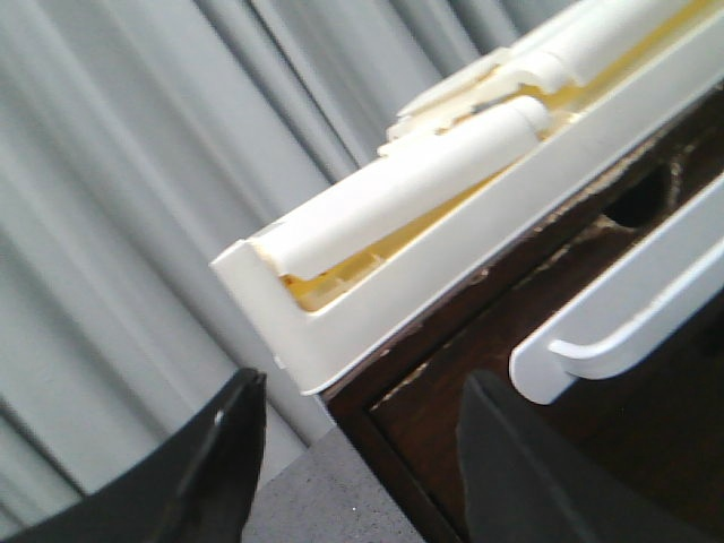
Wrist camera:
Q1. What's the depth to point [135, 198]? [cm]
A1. 73.1

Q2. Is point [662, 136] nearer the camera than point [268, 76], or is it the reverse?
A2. point [662, 136]

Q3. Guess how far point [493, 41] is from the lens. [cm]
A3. 83.1

